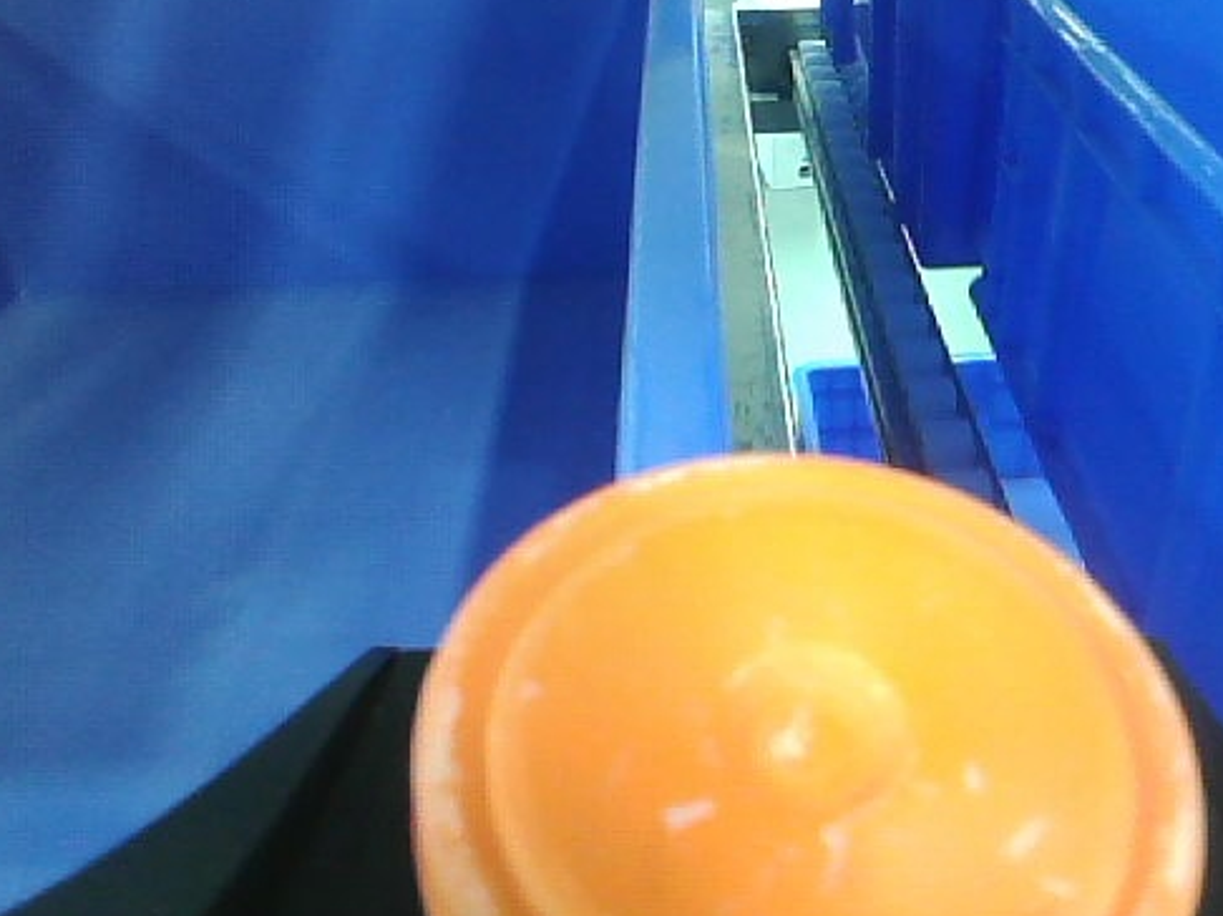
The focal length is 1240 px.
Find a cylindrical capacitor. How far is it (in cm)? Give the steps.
Position in the image: (811, 738)
Opposite edges: (413, 741), (1191, 741)
Size in pixels = 1191 − 413 = 778 px
True size ≈ 5.1 cm
Depth = focal length × true size / size in pixels = 1240 × 5.1 / 778 = 8.1 cm
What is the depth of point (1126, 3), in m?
0.550
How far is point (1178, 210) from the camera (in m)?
0.344
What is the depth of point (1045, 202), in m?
0.481
